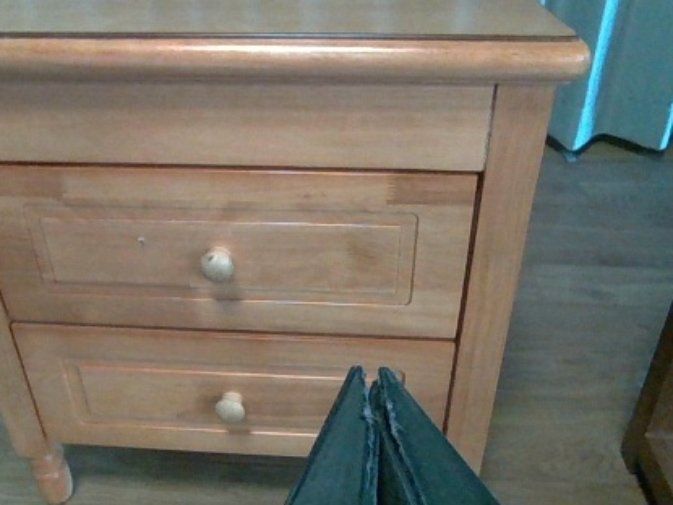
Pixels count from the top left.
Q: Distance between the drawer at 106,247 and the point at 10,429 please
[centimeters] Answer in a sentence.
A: Going straight from the drawer at 106,247 to the point at 10,429 covers 25 centimeters.
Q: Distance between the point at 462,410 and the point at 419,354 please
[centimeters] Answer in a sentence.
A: Going straight from the point at 462,410 to the point at 419,354 covers 7 centimeters.
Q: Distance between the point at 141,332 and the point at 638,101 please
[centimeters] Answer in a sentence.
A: Going straight from the point at 141,332 to the point at 638,101 covers 135 centimeters.
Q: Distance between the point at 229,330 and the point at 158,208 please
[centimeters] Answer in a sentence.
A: Going straight from the point at 229,330 to the point at 158,208 covers 12 centimeters.
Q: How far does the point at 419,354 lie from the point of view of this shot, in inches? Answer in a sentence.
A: In camera coordinates, the point at 419,354 has a depth of 21 inches.
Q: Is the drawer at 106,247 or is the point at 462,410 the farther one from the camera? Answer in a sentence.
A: Between the drawer at 106,247 and the point at 462,410, the more distant from the lens is the point at 462,410.
